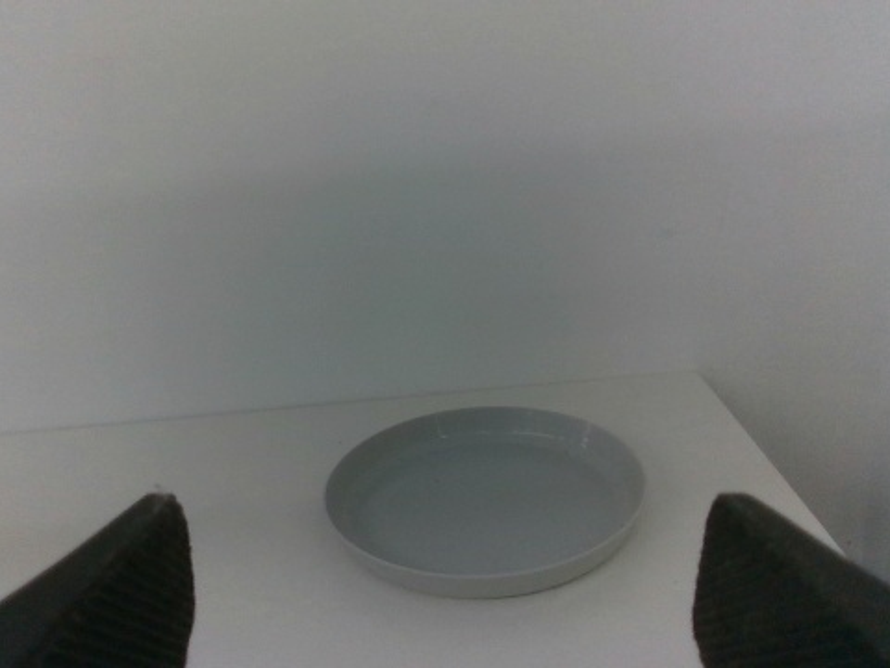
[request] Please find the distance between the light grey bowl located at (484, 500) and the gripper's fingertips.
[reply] Approx. 39.7 cm
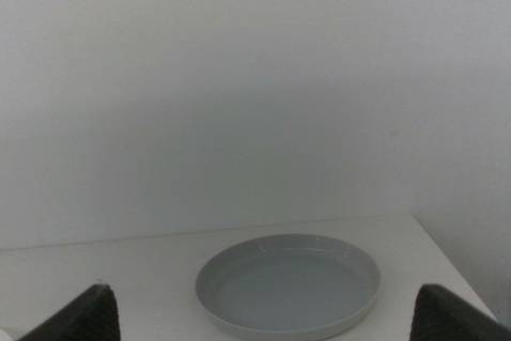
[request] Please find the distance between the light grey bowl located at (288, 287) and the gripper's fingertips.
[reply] Approx. 39.6 cm
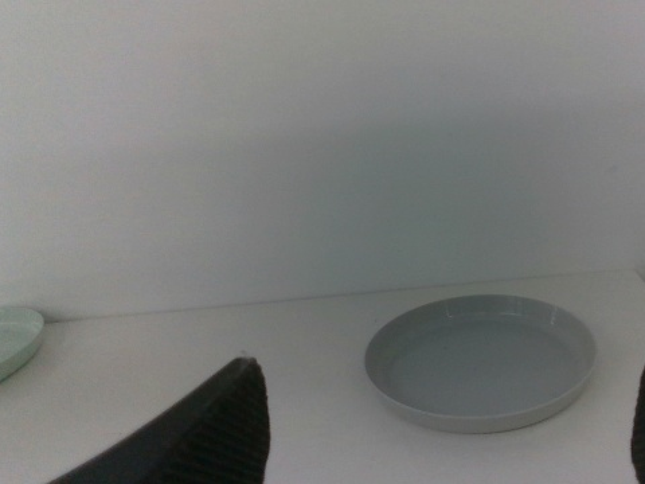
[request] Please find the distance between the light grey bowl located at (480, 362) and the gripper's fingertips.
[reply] Approx. 39.7 cm
